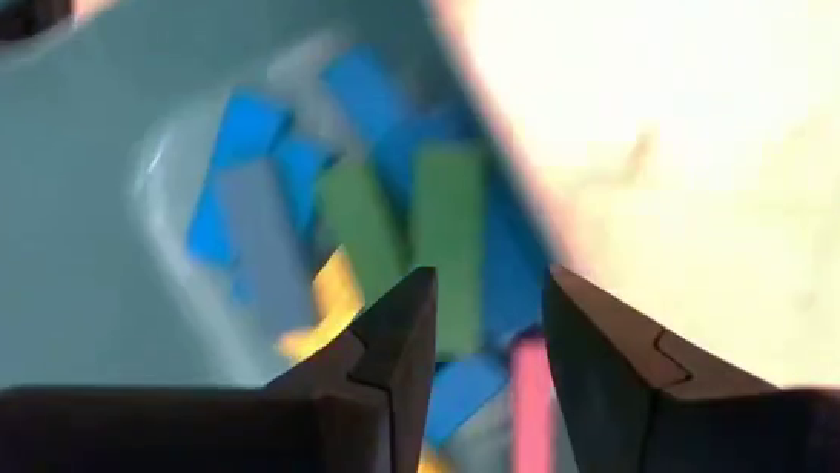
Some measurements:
How much approach distance remains between the fingertips and the green bar @ 358,218, in cm?
about 9.9 cm
How far forward must the end effector still travel before its fingertips draw level with the small blue block @ 472,380, in cm?
about 8.1 cm
In the photo, does the green bar @ 358,218 appear to the left of the hand? Return a boolean.
true
